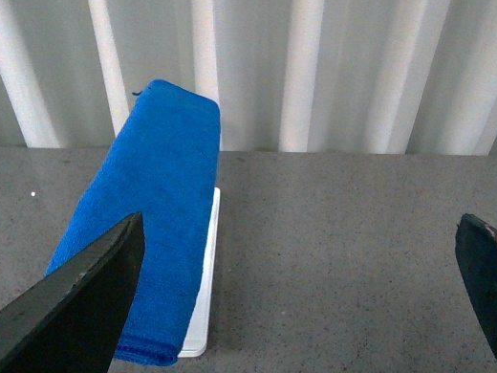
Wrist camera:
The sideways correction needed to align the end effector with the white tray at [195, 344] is 3 in to the left.
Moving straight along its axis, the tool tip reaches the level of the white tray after 6 in.
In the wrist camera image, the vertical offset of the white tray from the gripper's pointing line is 11 in down.
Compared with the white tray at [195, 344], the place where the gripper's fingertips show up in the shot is higher.
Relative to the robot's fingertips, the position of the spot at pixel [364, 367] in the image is lower.
